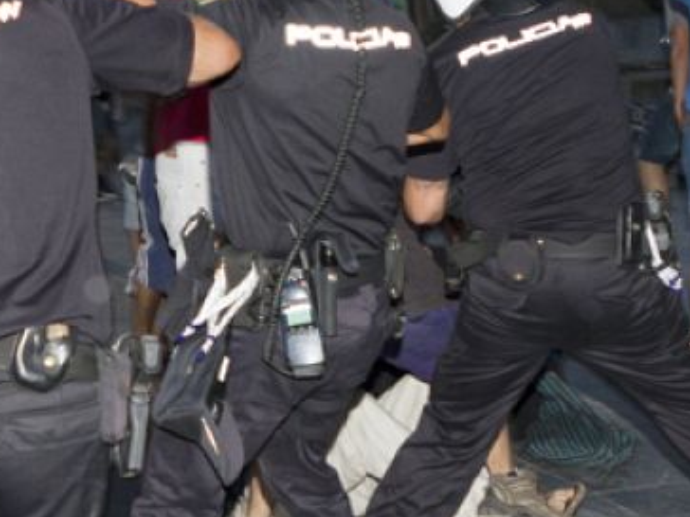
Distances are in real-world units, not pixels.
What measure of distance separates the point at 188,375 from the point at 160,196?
8.86ft

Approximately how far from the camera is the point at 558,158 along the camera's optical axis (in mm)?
5617

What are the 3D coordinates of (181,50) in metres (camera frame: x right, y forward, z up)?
(-0.34, 4.27, 0.43)

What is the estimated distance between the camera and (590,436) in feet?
24.5

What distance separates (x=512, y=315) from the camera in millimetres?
5607

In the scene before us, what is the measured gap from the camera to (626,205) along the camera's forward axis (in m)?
5.65

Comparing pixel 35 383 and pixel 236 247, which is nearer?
pixel 35 383

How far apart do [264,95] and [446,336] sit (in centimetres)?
199

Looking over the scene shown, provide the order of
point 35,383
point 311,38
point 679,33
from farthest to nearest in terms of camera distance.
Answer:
point 679,33, point 311,38, point 35,383

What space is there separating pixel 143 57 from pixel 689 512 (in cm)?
347

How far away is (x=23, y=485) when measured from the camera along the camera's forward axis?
3.89 m

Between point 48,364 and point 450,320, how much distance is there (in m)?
2.91

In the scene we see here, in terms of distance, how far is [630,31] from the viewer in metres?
20.3

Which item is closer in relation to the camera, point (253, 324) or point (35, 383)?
point (35, 383)

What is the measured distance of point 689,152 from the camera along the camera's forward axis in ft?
29.5

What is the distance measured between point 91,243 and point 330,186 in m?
0.97

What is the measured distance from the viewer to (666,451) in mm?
7768

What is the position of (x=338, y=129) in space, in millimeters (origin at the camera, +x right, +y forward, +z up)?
(-16, 4866, 303)

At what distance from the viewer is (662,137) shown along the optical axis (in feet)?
33.9

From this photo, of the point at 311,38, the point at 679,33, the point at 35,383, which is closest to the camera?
the point at 35,383

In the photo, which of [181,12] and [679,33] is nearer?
[181,12]

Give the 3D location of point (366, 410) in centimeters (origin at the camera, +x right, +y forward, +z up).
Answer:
(7, 664, -48)

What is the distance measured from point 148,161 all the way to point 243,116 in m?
2.70
